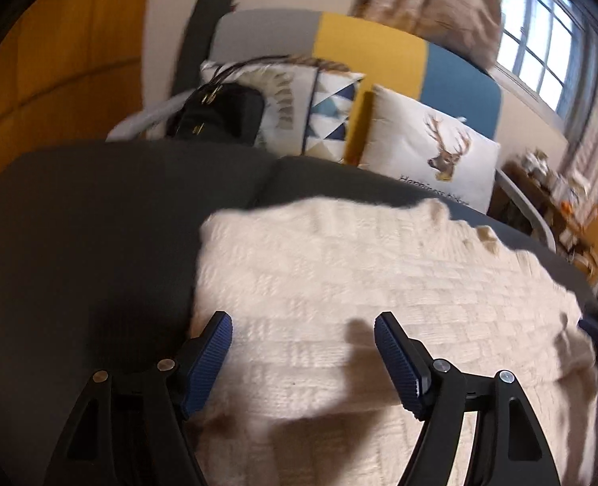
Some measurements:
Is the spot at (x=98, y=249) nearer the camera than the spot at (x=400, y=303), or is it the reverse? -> the spot at (x=400, y=303)
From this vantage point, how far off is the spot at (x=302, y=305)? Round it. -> 13 cm
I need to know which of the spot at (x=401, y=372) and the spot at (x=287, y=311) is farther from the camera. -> the spot at (x=287, y=311)
